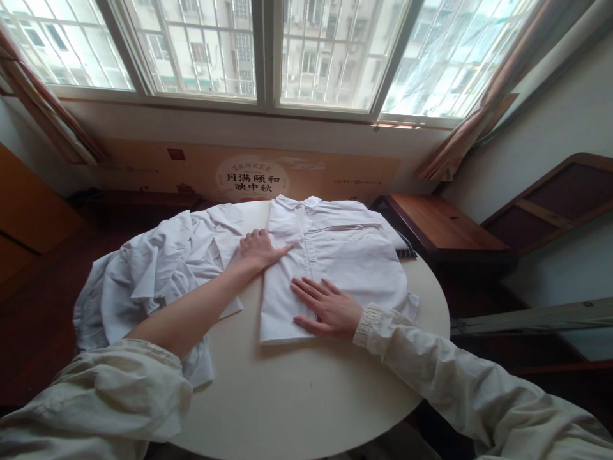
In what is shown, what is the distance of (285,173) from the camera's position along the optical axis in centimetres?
149.3

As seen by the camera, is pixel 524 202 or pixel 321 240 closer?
pixel 321 240

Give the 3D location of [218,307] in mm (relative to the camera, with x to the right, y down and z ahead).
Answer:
(-149, 172, 333)

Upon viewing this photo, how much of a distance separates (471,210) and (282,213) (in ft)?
4.29

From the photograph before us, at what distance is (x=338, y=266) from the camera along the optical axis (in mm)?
520

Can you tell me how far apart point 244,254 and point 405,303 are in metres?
0.40

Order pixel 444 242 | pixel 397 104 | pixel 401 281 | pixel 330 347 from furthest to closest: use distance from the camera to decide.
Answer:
pixel 397 104
pixel 444 242
pixel 401 281
pixel 330 347

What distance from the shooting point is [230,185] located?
1547mm

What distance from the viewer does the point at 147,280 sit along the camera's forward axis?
39.8 centimetres

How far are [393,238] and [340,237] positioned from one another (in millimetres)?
155

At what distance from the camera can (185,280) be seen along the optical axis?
42.8 centimetres

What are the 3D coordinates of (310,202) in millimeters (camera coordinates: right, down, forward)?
(13, -135, 760)

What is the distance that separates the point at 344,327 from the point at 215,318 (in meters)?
0.23

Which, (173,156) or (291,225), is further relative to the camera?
(173,156)

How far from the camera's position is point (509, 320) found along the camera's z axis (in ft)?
2.81

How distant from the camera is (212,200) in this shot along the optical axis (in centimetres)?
164.9

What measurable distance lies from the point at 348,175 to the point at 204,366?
1.58m

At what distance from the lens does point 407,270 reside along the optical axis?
0.56 m

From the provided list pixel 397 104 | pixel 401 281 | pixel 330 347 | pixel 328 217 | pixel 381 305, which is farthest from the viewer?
pixel 397 104

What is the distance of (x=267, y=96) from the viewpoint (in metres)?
1.13

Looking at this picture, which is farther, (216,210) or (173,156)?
(173,156)

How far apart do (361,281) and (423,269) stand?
8.13 inches

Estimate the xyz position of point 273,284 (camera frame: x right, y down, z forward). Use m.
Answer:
(-0.078, 0.167, 0.464)
